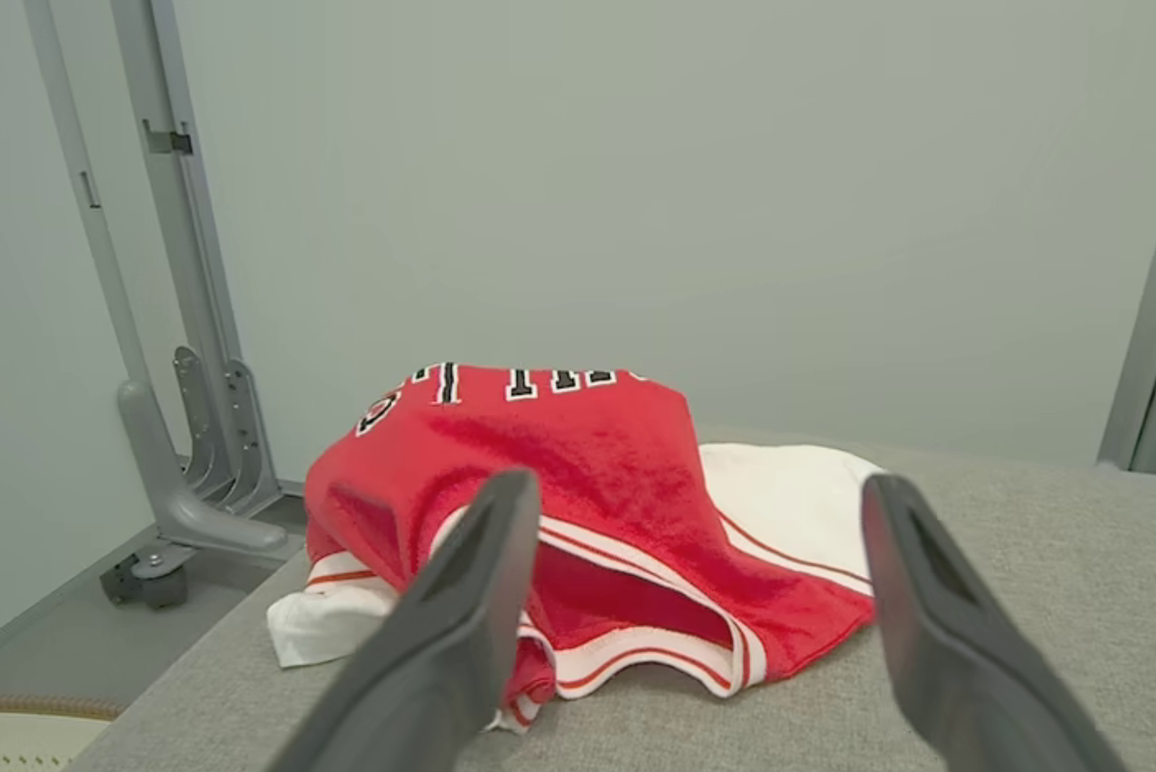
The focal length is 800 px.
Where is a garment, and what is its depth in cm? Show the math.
Location: (699, 560)
Endpoints: (545, 701), (636, 376)
Apparent span = sqrt((636 - 545)^2 + (701 - 376)^2) = 337 px
Actual span ≈ 13.7 cm
Distance = focal length * actual span / apparent span = 800 * 13.7 / 337 = 32.5 cm
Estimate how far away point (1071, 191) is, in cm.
68.5
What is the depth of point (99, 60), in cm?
77.7
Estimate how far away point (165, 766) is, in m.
0.284
